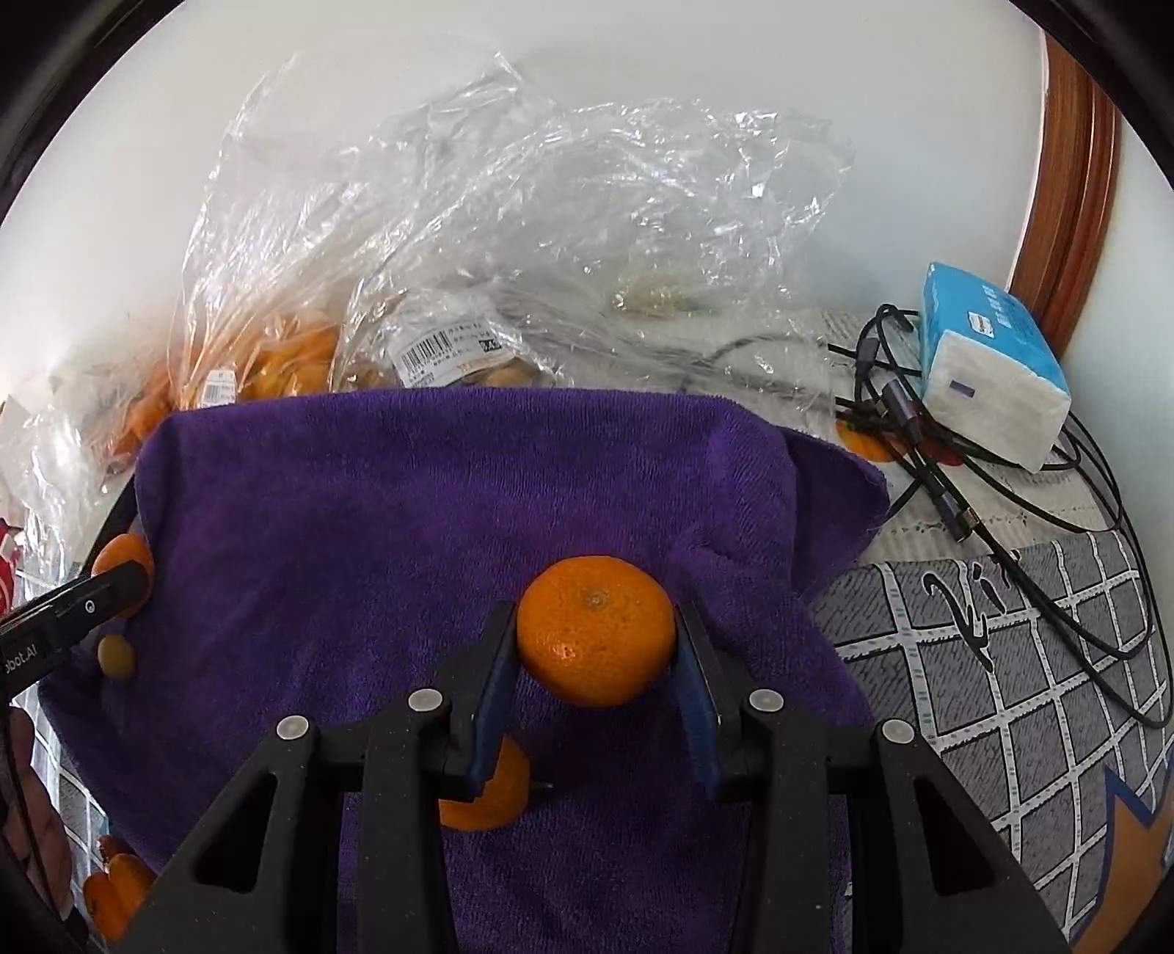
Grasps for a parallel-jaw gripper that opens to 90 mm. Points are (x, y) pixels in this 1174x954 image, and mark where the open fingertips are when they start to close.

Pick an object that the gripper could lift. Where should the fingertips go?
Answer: [[876, 422], [919, 419]]

